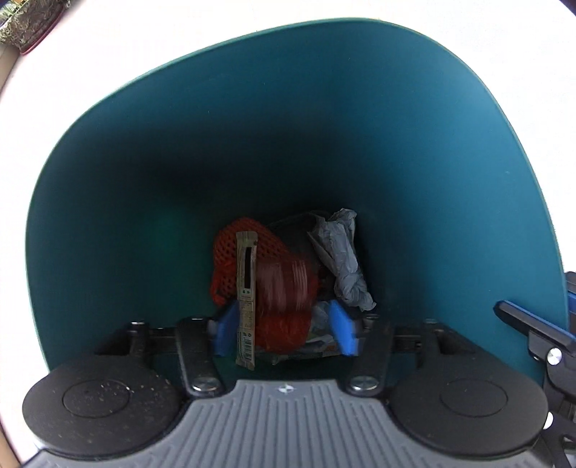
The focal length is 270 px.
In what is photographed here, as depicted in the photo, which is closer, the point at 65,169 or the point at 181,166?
the point at 65,169

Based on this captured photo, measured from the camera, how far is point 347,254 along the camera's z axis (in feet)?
0.982

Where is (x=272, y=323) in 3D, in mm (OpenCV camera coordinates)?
(-13, 81, 251)

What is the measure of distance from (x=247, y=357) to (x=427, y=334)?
0.214 m

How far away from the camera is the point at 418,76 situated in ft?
0.321

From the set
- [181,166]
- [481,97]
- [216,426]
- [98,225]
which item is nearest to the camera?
[216,426]

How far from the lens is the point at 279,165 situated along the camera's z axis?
0.638 ft

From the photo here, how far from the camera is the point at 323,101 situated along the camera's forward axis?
13.2 centimetres

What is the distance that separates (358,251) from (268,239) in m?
0.115

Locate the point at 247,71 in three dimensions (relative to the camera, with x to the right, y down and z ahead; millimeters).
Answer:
(-16, -71, 98)

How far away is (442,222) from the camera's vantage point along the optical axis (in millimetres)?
151

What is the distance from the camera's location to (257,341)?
0.849 ft

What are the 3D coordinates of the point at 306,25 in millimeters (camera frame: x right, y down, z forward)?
(8, -82, 80)

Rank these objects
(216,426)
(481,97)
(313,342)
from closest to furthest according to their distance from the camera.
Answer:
(216,426) < (481,97) < (313,342)

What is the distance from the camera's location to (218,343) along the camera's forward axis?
0.098m

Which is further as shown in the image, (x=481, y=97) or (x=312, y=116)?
(x=312, y=116)

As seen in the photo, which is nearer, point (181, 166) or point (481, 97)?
point (481, 97)

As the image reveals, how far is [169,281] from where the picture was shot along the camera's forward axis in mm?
209

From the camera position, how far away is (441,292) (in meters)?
0.173

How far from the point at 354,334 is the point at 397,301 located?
17.1cm

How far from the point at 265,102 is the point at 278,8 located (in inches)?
21.30

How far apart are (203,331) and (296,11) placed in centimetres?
63.0

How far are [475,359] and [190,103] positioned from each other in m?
0.147
